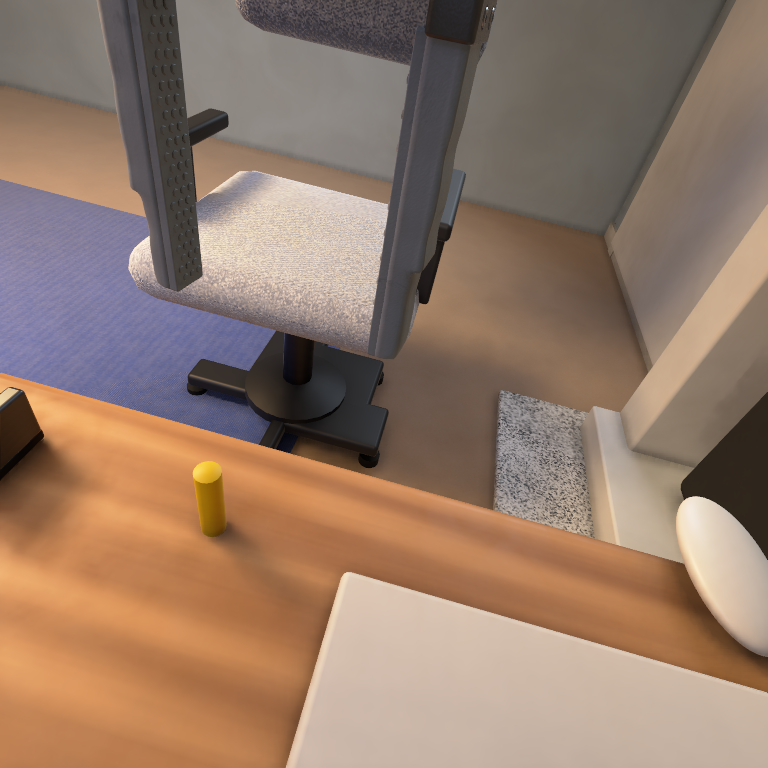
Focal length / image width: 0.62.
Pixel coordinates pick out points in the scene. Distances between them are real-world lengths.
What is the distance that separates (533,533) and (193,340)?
141.2cm

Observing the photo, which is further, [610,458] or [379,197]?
[379,197]

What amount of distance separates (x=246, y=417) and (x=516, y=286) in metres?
1.41

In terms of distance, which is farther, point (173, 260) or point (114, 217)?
point (114, 217)

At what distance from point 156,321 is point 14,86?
103.70 inches

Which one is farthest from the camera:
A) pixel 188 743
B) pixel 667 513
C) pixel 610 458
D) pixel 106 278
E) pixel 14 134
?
pixel 14 134

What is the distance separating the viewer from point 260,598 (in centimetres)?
29.2

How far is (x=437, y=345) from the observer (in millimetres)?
1772

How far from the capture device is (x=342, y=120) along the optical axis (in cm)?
273.3

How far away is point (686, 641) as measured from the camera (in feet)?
1.04

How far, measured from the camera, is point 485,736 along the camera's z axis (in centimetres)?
24.6

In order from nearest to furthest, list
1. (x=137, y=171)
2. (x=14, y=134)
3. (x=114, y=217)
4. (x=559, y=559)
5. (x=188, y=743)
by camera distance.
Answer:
1. (x=137, y=171)
2. (x=188, y=743)
3. (x=559, y=559)
4. (x=114, y=217)
5. (x=14, y=134)

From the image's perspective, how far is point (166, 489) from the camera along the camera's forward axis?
334mm

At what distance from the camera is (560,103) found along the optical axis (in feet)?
8.11

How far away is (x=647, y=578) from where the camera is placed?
34.7cm

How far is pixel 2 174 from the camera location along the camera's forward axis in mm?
2166

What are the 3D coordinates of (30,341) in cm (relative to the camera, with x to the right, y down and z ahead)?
(-103.3, -12.4, 142.7)

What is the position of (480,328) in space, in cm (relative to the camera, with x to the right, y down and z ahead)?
(37.6, -21.6, 190.3)

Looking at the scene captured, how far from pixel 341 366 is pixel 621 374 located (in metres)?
1.08

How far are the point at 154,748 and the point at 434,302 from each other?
1853 mm

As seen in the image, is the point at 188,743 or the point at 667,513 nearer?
the point at 188,743

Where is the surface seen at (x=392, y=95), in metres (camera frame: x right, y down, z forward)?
(0.045, -1.538, 2.604)

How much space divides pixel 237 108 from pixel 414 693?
3210mm
